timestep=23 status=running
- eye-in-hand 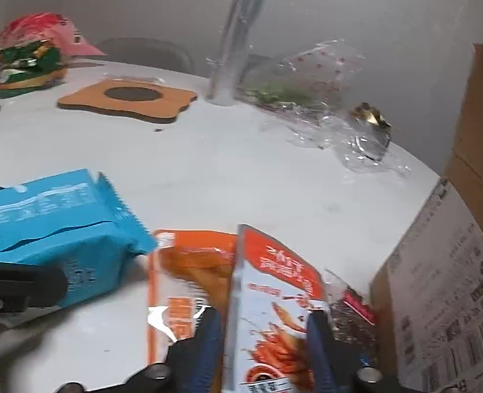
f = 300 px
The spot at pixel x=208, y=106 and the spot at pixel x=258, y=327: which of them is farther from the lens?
the spot at pixel x=208, y=106
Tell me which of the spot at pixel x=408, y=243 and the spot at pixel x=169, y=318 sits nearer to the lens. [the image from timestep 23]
the spot at pixel x=169, y=318
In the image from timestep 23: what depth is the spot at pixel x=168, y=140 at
0.323 m
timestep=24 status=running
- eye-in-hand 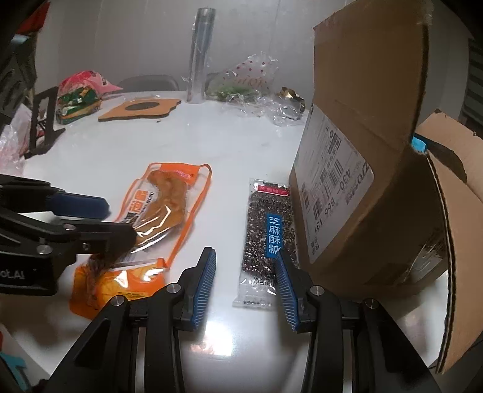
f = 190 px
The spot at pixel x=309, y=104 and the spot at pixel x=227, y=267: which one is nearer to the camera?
the spot at pixel x=227, y=267
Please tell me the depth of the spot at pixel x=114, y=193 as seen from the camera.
0.162 m
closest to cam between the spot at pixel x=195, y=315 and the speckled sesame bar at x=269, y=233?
the spot at pixel x=195, y=315
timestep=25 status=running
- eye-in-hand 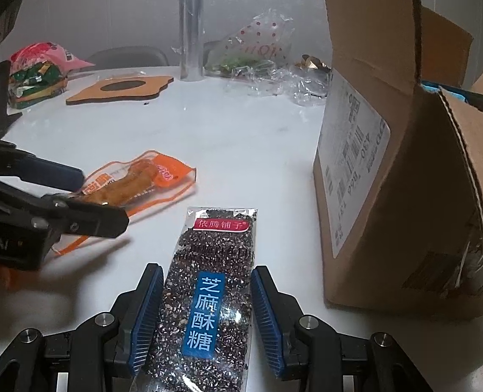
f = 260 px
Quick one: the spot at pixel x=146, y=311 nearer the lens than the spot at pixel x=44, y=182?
yes
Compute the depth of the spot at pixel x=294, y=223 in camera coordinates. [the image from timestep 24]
0.158 m
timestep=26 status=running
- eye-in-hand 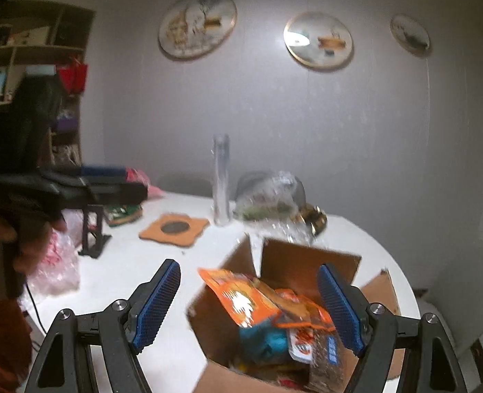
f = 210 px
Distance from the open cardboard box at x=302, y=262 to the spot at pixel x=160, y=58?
1.579 m
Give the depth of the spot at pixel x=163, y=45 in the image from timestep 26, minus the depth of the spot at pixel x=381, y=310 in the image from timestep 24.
1.090 m
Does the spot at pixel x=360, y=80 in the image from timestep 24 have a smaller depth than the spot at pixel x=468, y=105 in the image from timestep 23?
yes
